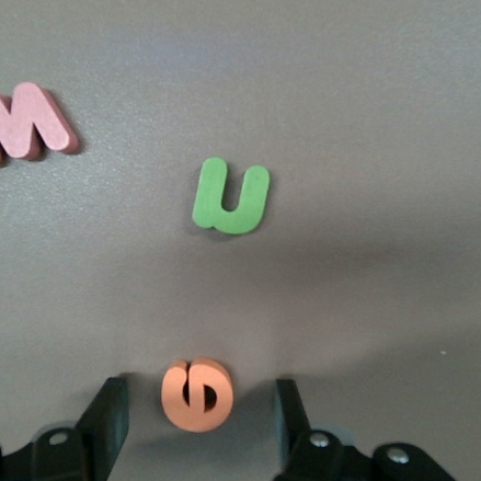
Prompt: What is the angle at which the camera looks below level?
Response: ~85 deg.

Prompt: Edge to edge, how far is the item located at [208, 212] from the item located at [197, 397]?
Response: ~4.6cm.

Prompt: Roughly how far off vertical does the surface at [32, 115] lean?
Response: ~89 deg.

